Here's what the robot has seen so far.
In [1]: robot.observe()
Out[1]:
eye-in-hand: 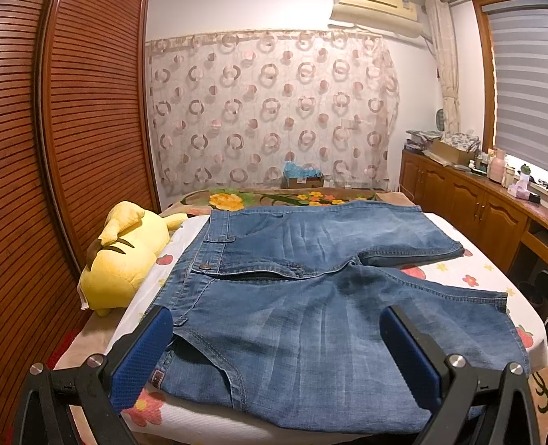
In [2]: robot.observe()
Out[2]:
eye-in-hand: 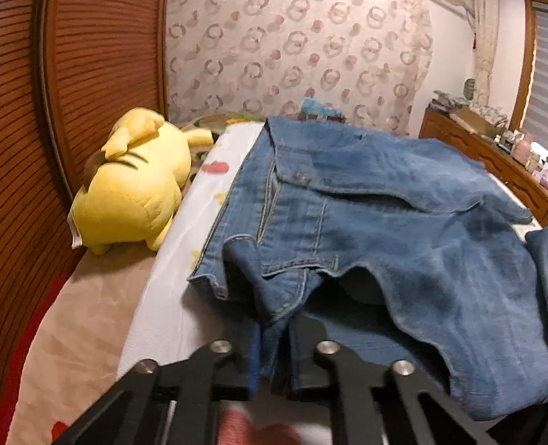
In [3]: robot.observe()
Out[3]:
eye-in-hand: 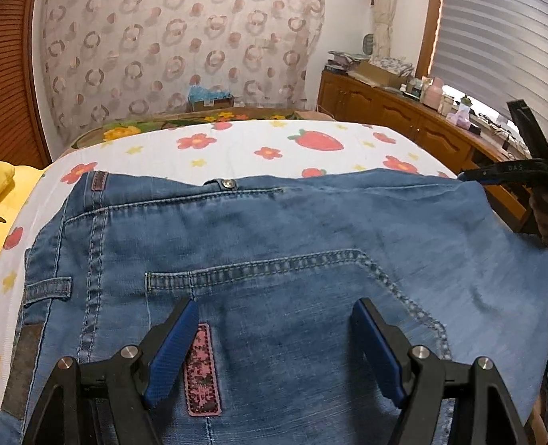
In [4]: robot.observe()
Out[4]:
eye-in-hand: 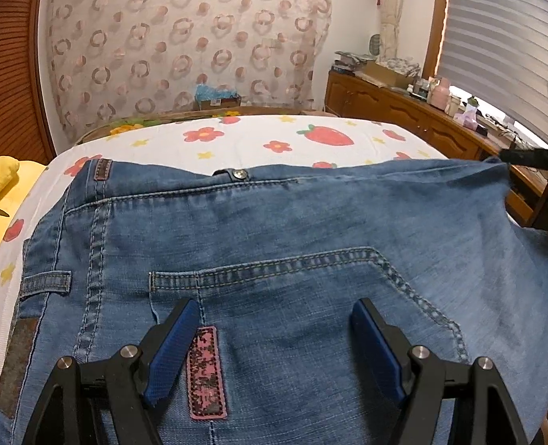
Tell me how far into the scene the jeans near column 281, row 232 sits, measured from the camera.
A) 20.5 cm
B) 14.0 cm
B
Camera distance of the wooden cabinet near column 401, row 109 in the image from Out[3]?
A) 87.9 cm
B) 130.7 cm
B
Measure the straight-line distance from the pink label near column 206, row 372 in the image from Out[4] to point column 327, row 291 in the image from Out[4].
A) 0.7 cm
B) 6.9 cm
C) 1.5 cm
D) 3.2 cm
B
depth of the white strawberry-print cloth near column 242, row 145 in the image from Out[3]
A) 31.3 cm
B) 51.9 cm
A
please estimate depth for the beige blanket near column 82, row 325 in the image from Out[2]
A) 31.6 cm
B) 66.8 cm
A
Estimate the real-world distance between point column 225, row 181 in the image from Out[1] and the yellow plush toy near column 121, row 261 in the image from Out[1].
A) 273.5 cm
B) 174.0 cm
B
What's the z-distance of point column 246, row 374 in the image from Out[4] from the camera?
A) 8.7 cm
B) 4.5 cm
A
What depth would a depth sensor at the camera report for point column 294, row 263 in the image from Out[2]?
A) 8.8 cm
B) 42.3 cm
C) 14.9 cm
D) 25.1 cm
C
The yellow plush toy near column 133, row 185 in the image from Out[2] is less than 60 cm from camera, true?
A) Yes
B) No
A
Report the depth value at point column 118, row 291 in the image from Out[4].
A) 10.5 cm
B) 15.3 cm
A
